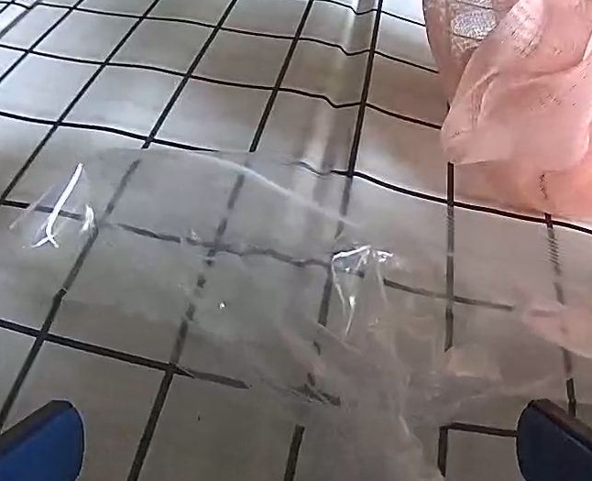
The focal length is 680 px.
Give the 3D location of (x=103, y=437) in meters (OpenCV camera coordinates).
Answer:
(-0.049, 0.050, 0.165)

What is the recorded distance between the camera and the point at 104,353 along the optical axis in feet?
0.60

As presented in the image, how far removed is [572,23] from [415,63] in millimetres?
122

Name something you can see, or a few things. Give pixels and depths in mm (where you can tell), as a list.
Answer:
- pink pouf (585, 92): 199 mm
- clear bag (236, 302)

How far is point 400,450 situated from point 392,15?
0.827 ft

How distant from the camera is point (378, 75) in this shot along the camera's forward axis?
304 mm

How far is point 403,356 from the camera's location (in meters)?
0.20

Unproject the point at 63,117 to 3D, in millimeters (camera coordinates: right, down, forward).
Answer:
(-92, -48, 258)

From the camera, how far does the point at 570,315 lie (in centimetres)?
21.3

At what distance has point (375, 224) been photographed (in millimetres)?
233

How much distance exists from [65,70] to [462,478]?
23.0 centimetres

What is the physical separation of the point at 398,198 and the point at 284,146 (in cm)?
4.8

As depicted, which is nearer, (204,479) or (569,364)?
(204,479)

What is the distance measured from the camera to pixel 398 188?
0.25 m

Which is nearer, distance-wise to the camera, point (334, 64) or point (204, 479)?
point (204, 479)

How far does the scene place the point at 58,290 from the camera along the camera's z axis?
0.646ft

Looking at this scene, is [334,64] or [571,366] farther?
[334,64]

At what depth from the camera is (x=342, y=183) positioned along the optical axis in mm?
246
